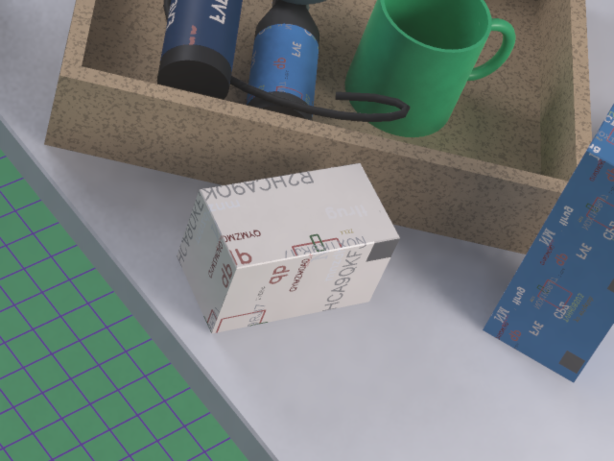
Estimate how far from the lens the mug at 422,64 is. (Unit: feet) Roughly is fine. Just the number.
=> 4
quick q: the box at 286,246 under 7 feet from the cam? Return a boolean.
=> True
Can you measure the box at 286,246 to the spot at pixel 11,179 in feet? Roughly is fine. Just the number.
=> 3
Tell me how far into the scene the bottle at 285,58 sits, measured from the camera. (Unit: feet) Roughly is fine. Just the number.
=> 5
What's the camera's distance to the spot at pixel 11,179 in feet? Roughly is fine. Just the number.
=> 7
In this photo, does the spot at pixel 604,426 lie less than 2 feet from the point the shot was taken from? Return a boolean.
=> False
